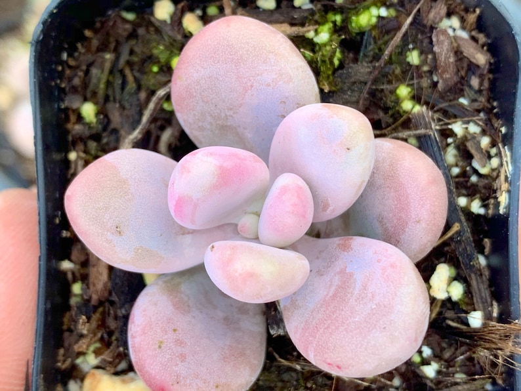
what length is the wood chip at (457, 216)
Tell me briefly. close to 1.1 inches
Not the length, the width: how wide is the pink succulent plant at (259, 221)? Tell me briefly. 1.6 inches, roughly.
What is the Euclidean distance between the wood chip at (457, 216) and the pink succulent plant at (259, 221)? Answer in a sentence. It's about 1.2 inches.
